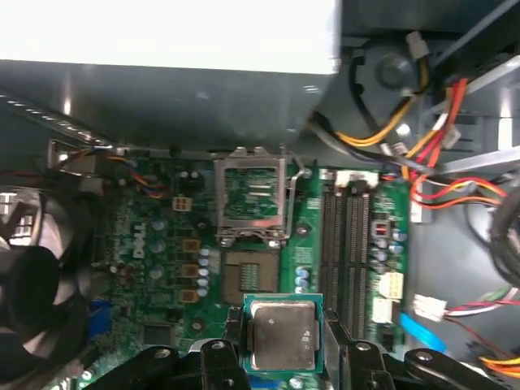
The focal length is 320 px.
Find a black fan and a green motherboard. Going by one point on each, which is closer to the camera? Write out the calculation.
Black fan: at (45, 225), depth ~ 16.9 cm
Green motherboard: at (175, 282), depth ~ 23.9 cm
Depths: 16.9 < 23.9
Closer to the camera: black fan
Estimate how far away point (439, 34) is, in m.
0.245
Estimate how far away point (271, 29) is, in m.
0.103
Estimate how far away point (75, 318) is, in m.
0.182
